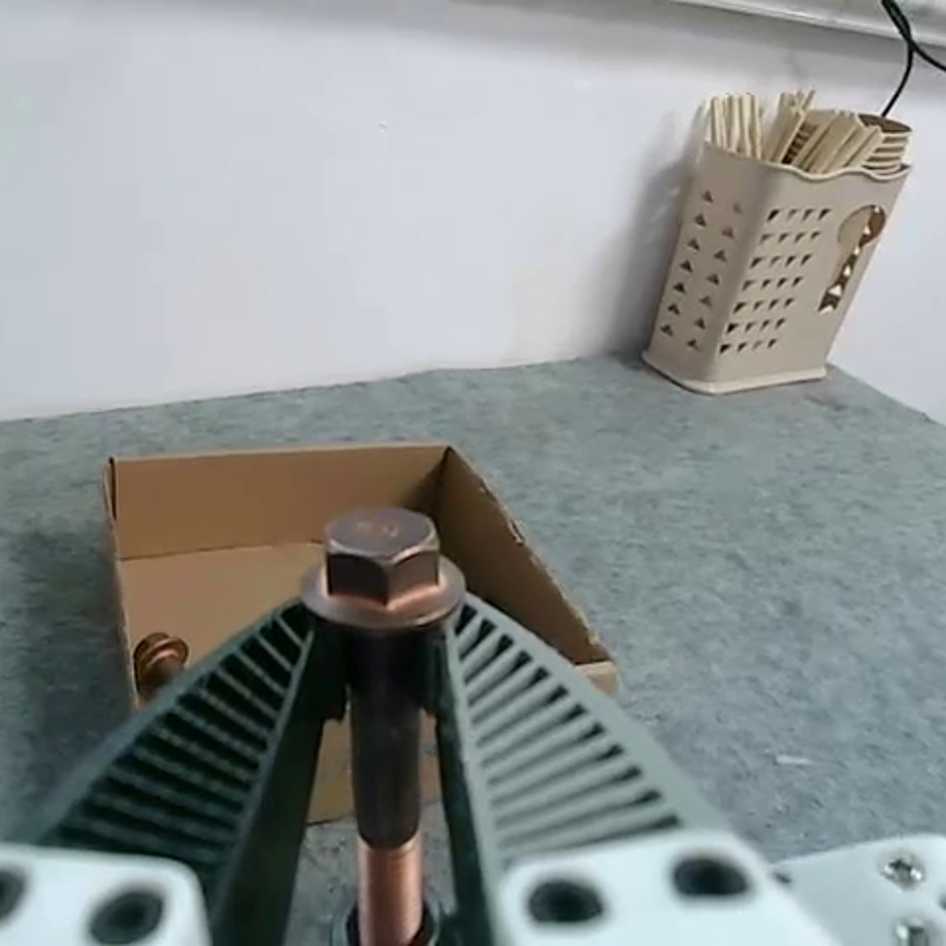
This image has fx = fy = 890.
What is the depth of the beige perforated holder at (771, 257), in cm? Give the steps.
True span ≈ 15.3 cm
Opposite edges: (741, 389), (801, 172)
Apparent span = √((801 - 741)² + (389 - 172)²) = 225 px
Distance from the camera = focal length · true span / apparent span = 890 · 15.3 / 225 = 60.5 cm
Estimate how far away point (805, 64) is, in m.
0.625
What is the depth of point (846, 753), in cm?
34.8
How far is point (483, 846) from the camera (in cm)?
8.1
